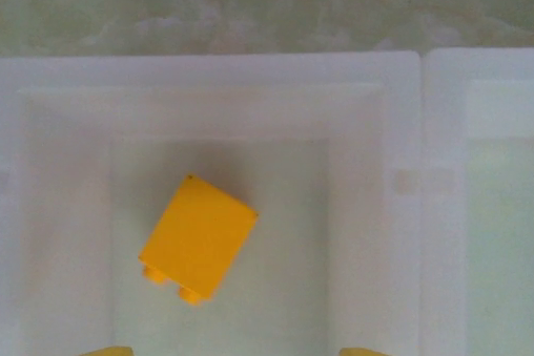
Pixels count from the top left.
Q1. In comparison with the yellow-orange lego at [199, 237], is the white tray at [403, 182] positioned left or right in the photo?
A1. Right

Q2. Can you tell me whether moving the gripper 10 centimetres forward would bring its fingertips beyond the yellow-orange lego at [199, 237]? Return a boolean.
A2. True

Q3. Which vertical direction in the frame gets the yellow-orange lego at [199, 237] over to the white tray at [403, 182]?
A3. Up

